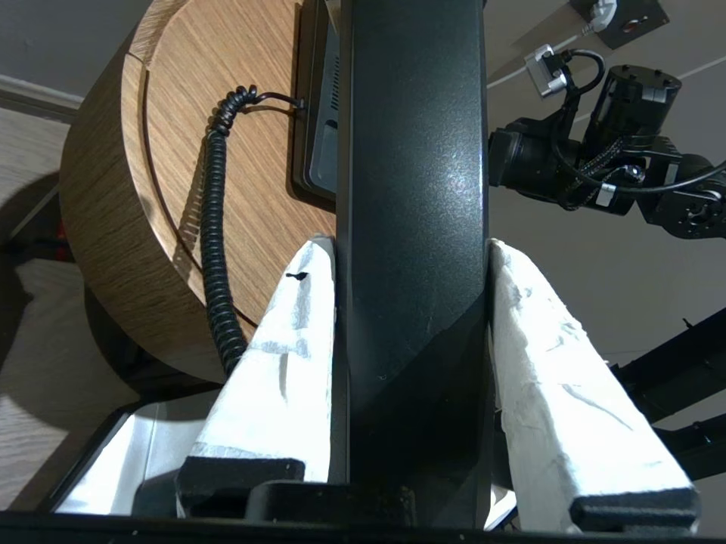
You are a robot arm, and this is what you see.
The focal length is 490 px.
Prompt: the camera and the phone handset at (411, 226) less than 5 centimetres apart?
Response: no

Prompt: The spot at pixel (142, 502) and the spot at pixel (44, 372): which one is nearer to the camera?
Response: spot at pixel (142, 502)

Prompt: Check whether the distance from the camera to the spot at pixel (31, 374) exceeds 40 centimetres.
Response: yes

Prompt: At what distance from the camera does the spot at pixel (365, 276) appear? Use cm. Number only.
Response: 10.1

Prompt: Which sits in front relative to the camera, the spot at pixel (396, 302) or the spot at pixel (7, 224)?
Response: spot at pixel (396, 302)

